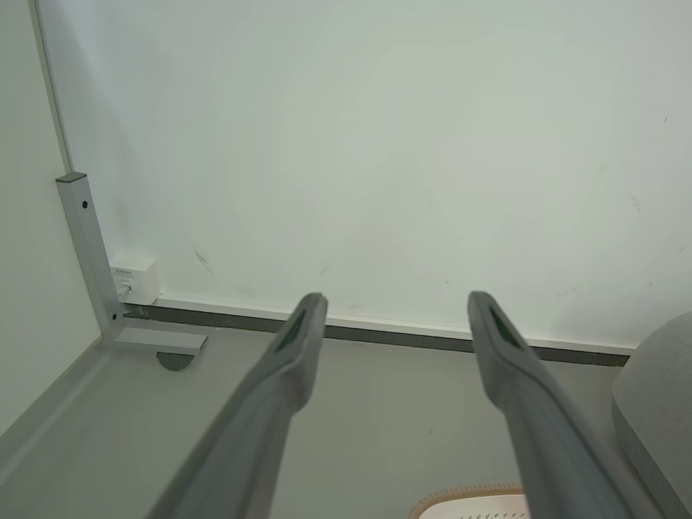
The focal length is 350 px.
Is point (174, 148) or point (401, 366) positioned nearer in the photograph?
point (174, 148)

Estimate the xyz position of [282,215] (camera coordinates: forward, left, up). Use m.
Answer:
(0.742, 0.127, 0.090)

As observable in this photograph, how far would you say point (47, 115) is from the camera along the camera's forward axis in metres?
0.54

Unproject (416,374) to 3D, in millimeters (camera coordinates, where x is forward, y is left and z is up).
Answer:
(782, -162, -265)

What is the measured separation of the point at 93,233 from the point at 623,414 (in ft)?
3.26

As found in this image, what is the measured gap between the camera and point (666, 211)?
65.3 centimetres

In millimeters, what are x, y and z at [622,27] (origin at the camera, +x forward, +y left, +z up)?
(532, -461, 392)

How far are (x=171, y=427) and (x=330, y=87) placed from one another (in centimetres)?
65.8

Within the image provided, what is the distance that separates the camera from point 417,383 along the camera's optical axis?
2.499 ft

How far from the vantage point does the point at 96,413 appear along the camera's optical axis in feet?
2.13

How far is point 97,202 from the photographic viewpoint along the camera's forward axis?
0.77m

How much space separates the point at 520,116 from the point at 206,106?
56.5 centimetres

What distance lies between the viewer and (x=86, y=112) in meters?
0.69

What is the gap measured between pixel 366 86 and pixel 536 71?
296 millimetres

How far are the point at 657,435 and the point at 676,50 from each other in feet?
2.17

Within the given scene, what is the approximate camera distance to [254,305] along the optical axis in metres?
0.85

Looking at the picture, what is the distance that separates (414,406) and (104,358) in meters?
0.65

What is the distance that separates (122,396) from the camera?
68.6cm

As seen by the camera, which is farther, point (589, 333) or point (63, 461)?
point (589, 333)

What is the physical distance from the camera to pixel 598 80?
0.57 meters

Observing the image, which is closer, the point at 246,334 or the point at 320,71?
the point at 320,71
